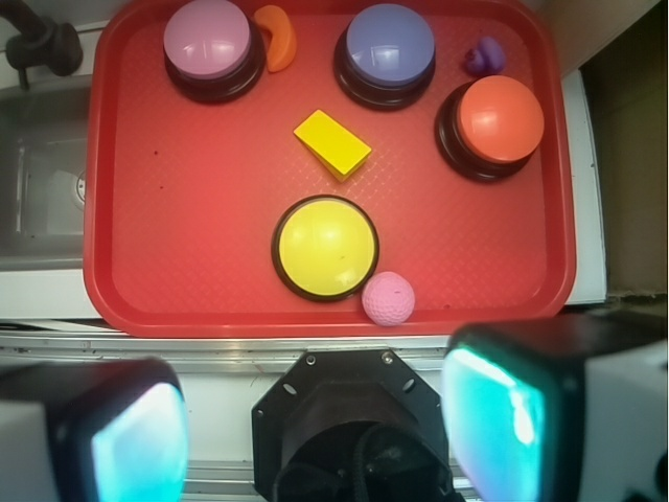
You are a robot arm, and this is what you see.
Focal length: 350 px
Depth estimate for the surface at (515,16), please. Reply in plain English.

The surface at (515,16) is at a depth of 11.3 in.

Now find how far the pink button at (206,40) is from the surface at (250,340). Reply in plain English.

The pink button at (206,40) lies at a distance from the surface at (250,340) of about 9.6 in.

I want to know how far the pink ball at (389,297) is from the camera. Reply in plain English.

The camera depth at the pink ball at (389,297) is 10.2 in.

distance the pink ball at (389,297) and the surface at (639,118)
Reply in plain English.

The distance separating the pink ball at (389,297) and the surface at (639,118) is roughly 10.3 in.

